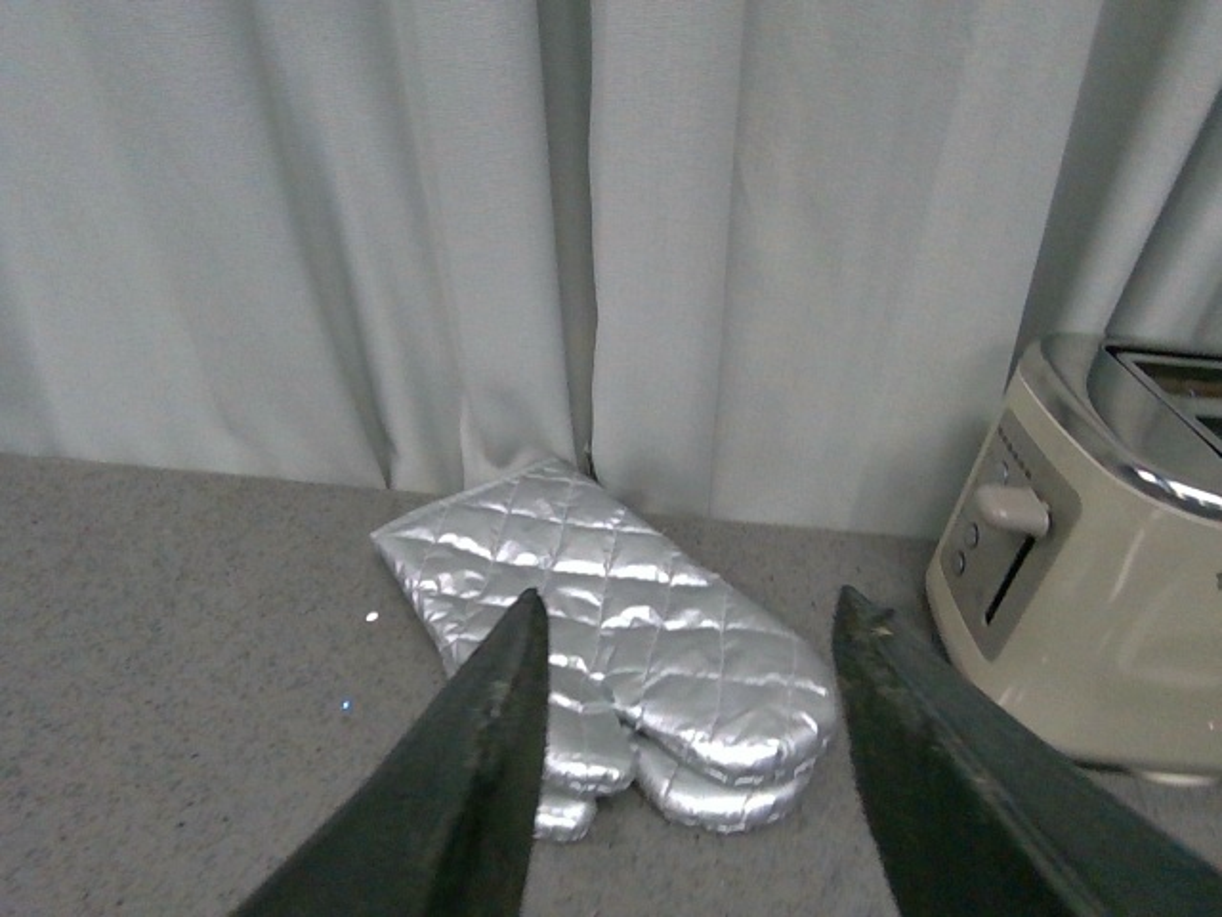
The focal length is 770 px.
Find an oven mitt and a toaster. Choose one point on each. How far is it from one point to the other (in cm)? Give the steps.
Oven mitt: at (669, 654), depth ≈ 40.3 cm
Toaster: at (1075, 574), depth ≈ 34.2 cm
Offset across the image ≈ 18.6 cm
Depth offset = 40.3 - 34.2 = 6.1 cm
Distance = sqrt(offset across the image^2 + depth offset^2) = sqrt(18.6^2 + 6.1^2) = 19.6 cm
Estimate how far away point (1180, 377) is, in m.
0.402
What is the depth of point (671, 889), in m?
0.339
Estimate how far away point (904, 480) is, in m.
0.526
